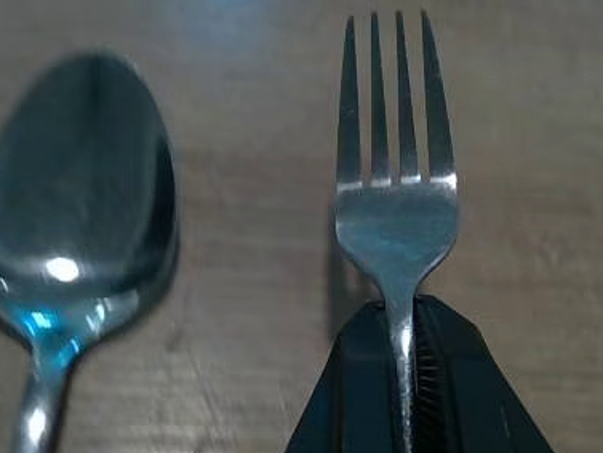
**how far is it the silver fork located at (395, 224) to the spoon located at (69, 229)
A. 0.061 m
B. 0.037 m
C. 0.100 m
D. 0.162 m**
A. 0.061 m

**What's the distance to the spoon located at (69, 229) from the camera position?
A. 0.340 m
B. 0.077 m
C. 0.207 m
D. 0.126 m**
D. 0.126 m

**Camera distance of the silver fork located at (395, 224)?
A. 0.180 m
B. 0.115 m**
B. 0.115 m

